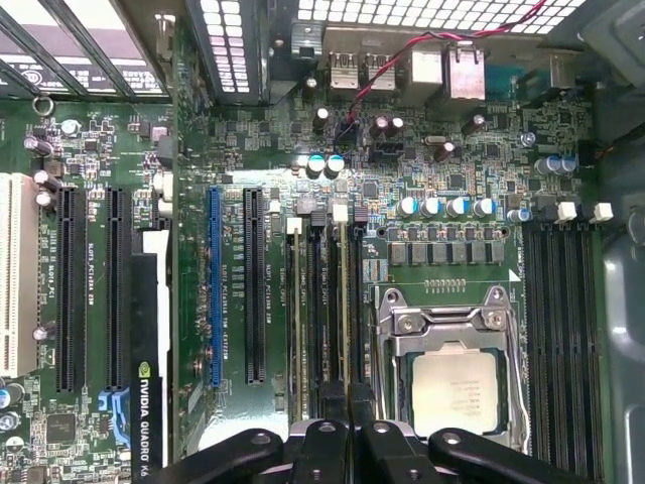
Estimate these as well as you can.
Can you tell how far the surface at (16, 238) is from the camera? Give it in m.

Close to 0.168 meters.

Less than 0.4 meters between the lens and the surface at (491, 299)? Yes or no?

yes

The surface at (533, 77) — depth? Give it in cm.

I'd say 20.1 centimeters.

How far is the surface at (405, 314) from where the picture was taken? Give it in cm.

The camera is 19.5 centimeters from the surface at (405, 314).

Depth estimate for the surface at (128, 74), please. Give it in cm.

Around 16.6 centimeters.

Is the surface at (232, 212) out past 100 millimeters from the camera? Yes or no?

yes

